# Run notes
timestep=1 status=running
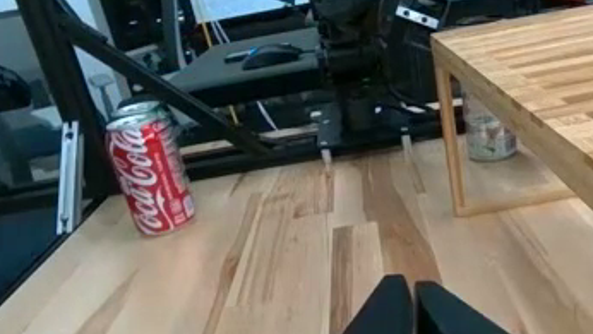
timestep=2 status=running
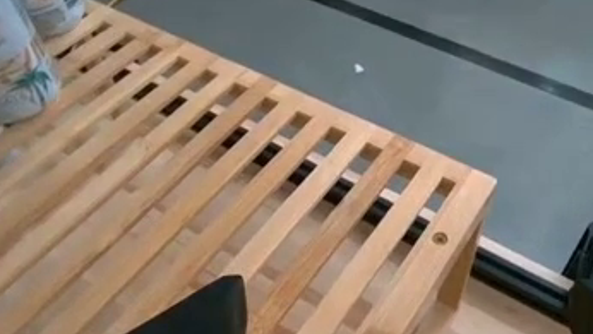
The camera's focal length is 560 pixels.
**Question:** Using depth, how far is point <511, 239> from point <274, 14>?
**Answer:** Approximately 1285 mm.

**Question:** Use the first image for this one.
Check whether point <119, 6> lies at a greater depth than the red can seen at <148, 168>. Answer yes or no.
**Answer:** Yes.

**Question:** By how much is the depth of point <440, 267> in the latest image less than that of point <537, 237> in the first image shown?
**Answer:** 156 mm.

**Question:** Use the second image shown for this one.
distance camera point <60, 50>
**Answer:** Approximately 443 mm.

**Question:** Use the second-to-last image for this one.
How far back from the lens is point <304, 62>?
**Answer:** Approximately 1098 mm.

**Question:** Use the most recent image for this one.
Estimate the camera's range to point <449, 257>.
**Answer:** Approximately 291 mm.

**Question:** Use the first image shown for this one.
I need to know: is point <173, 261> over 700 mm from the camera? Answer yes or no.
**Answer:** No.

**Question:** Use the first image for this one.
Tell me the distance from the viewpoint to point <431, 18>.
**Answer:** Approximately 578 mm.

